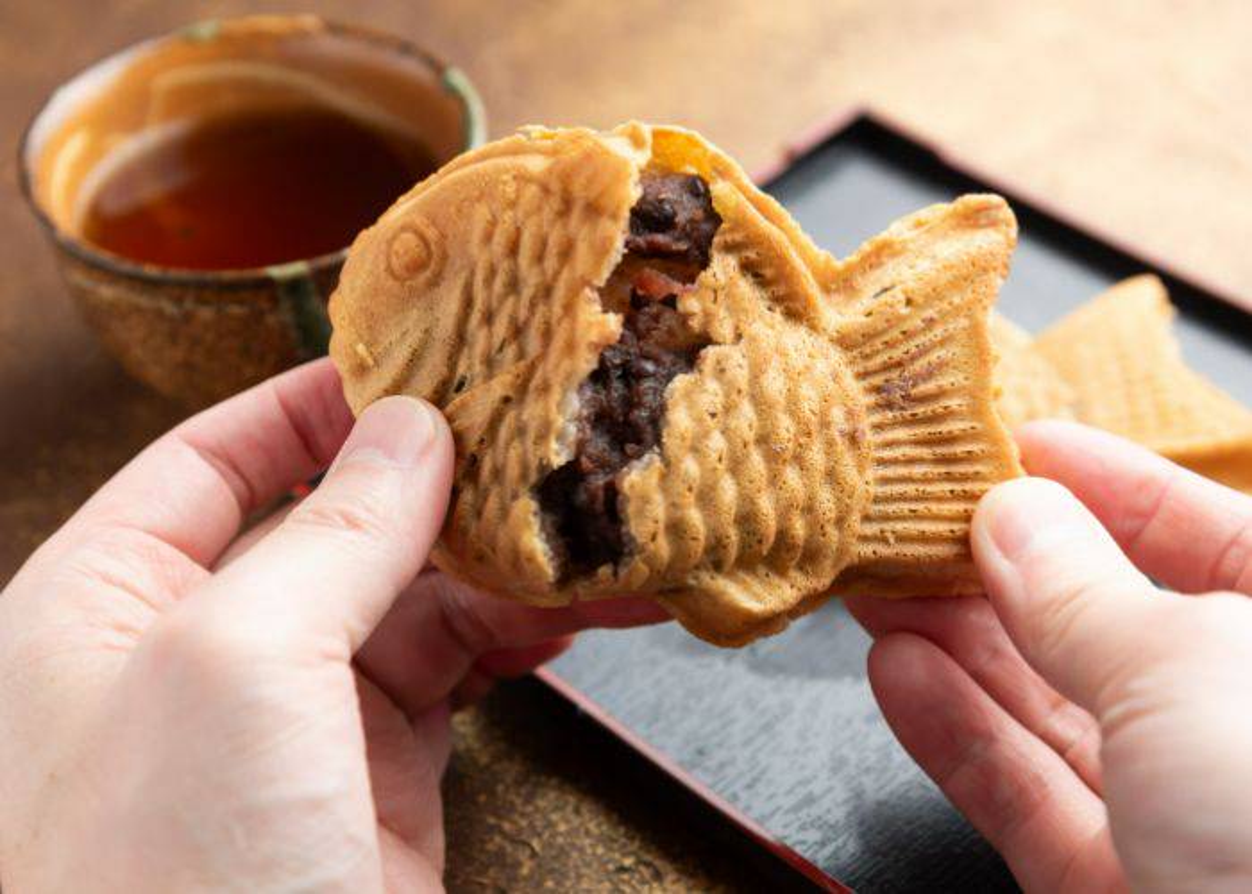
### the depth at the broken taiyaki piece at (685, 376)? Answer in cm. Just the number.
38.2

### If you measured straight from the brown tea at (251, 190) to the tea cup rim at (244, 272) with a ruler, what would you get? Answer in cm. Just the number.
5.9

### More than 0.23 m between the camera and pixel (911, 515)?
Yes.

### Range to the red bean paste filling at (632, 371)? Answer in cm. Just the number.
38.5

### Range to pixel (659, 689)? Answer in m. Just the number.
0.470

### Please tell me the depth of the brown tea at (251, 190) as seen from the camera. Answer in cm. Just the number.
52.5

